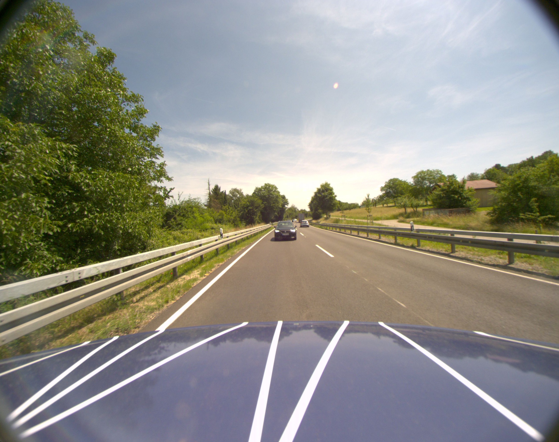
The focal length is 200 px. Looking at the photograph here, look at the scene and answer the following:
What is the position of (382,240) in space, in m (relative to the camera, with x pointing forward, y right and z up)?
(13.97, 7.28, -1.22)

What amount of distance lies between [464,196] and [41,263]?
37272 millimetres

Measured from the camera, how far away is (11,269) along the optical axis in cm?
568

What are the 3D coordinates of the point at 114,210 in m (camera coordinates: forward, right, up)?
(7.65, -6.46, 0.49)

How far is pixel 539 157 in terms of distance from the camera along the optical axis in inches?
2907

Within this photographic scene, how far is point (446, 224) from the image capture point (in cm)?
2272

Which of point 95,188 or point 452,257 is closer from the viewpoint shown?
point 95,188

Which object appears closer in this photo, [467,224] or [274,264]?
[274,264]

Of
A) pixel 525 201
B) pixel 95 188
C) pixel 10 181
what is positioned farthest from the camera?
pixel 525 201

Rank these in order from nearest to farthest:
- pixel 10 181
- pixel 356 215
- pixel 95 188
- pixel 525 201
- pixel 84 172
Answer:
pixel 10 181 < pixel 95 188 < pixel 84 172 < pixel 525 201 < pixel 356 215

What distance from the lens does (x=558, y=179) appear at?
16964mm

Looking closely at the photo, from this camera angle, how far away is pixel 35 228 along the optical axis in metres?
4.91

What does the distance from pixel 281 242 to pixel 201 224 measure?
12.3 m

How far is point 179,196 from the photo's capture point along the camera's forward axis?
27849mm

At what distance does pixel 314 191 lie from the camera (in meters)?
55.9

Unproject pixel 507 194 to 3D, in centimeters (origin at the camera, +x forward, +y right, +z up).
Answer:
(1747, 2018, 256)

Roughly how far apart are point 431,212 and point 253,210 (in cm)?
3343

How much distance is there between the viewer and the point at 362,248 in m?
10.9

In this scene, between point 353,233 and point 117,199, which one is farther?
point 353,233

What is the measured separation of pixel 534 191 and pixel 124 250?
102ft

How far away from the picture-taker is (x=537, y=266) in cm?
621

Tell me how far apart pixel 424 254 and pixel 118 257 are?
14.5m

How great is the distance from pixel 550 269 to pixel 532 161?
11336 cm
